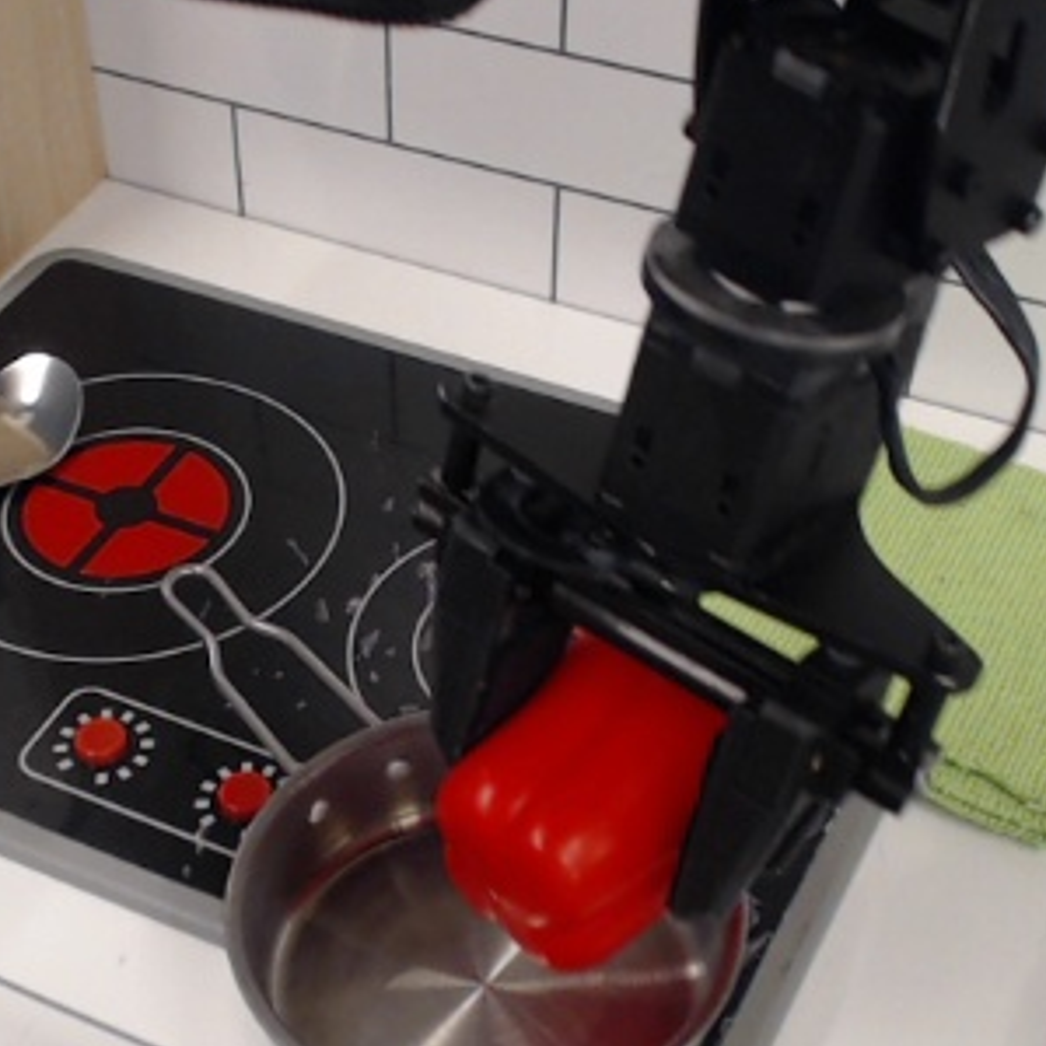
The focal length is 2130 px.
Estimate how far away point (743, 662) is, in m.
0.349
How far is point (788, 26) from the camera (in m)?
0.305
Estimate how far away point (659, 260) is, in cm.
31.5
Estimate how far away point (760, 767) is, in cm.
34.2
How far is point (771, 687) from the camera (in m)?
0.345
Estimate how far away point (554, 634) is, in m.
0.391
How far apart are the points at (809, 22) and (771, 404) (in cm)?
5.5
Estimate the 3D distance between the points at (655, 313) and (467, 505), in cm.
5.5
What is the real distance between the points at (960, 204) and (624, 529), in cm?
7.3
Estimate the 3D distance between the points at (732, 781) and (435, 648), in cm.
6.1
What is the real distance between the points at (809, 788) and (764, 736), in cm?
1.1
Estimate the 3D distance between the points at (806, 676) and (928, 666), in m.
0.022
